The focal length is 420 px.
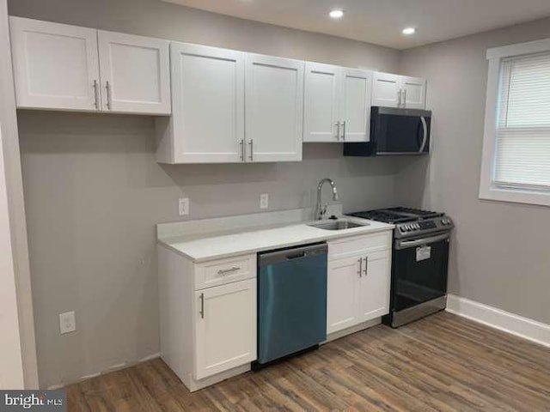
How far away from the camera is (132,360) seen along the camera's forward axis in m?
2.98

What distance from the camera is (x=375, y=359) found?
309 cm

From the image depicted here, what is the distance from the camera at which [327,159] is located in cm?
385

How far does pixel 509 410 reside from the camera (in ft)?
8.22

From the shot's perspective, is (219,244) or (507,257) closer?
(219,244)

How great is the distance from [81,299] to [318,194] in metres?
2.09

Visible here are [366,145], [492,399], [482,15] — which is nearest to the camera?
[492,399]

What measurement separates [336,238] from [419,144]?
1.43m

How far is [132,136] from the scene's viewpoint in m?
2.80

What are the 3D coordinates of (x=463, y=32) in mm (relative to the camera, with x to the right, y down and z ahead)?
(1621, -1496, 3570)

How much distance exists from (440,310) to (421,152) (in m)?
1.52

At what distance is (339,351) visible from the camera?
3215 millimetres

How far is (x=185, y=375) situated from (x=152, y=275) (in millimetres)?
731

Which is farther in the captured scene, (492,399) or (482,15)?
(482,15)

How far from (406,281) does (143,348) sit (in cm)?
222

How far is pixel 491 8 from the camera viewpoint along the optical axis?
9.63ft

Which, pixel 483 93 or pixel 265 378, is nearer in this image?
pixel 265 378

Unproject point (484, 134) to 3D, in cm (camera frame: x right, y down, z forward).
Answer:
(183, -63, 362)

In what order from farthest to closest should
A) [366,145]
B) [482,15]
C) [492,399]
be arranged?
[366,145] → [482,15] → [492,399]

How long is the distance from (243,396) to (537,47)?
3352 mm

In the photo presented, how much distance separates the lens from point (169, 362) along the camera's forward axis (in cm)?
295

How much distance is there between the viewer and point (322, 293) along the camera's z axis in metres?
3.13

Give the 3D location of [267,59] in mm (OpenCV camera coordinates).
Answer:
(-52, -1048, 2971)
